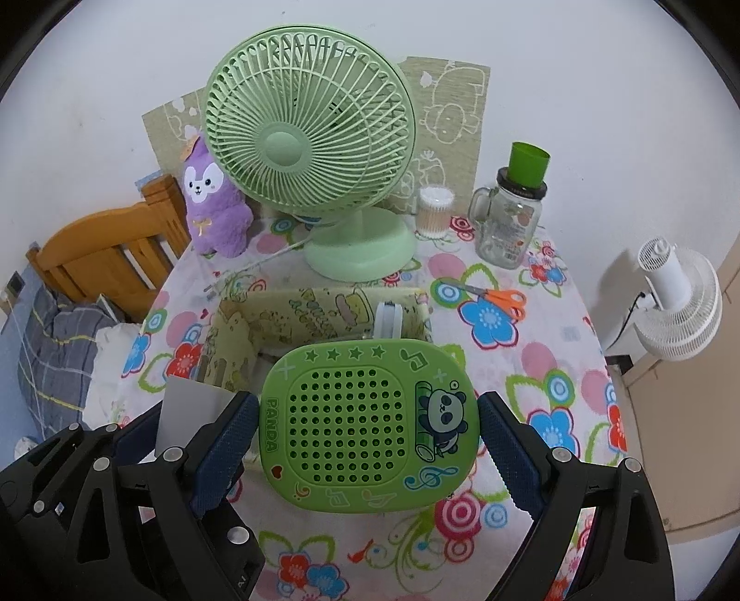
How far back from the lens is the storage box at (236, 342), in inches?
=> Maybe 10.5 in.
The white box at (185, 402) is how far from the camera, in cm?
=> About 11.1 cm.
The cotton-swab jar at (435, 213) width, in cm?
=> Close to 5.4 cm.
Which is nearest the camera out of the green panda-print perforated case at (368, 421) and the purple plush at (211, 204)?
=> That would be the green panda-print perforated case.
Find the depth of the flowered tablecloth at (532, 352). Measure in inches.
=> Roughly 12.3 in.
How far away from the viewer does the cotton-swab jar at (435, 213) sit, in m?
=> Looks like 0.404 m.
